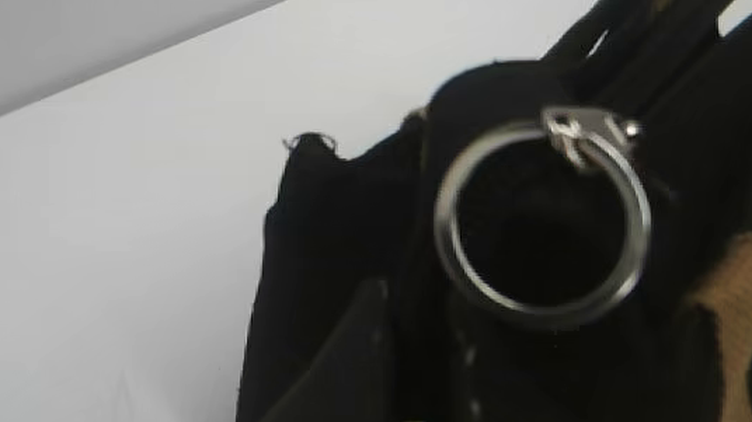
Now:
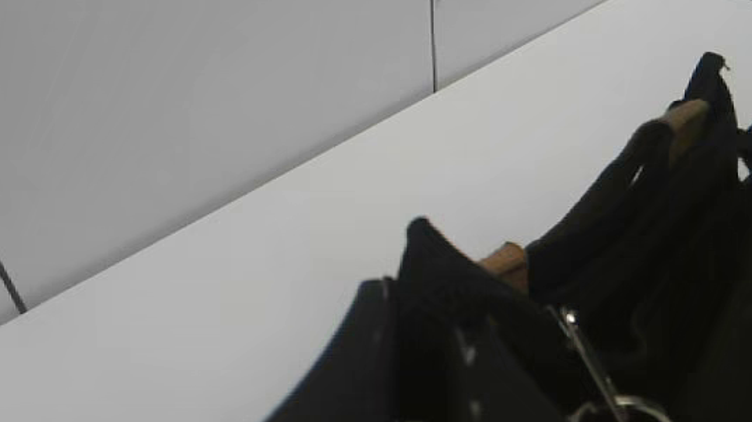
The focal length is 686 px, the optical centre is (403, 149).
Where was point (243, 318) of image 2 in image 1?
[130, 197]
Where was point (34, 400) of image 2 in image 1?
out of view
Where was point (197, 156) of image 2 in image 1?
[76, 7]
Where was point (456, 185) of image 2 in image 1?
[381, 69]
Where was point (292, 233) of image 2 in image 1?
[192, 107]
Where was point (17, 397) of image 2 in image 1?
out of view
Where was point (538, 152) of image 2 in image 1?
[470, 40]
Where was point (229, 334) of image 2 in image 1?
[112, 213]
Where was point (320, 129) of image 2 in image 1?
out of view
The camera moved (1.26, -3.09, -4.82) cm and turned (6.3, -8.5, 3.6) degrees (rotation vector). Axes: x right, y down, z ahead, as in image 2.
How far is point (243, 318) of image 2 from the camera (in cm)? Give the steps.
In image 1: (130, 197)
Lens distortion: small
With the camera's turn undone = (130, 197) rotated by (-6.3, 8.5, -3.6) degrees = (245, 283)
Parallax in y = 283 − 318 = -35 px
Pixels from centre = 283 − 149 = 134 px
Depth = (focal length × move down − pixels from centre × move ahead) ÷ parallax = (686 × (-3.09) − 134 × (-4.82)) ÷ (-35) = (-2119.74 − (-645.88)) ÷ (-35) = -1473.86 ÷ (-35) = 42.1 cm
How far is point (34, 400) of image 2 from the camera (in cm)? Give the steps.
In image 1: out of view, so can't triangulate
Estimated depth ≈ 38.2 cm
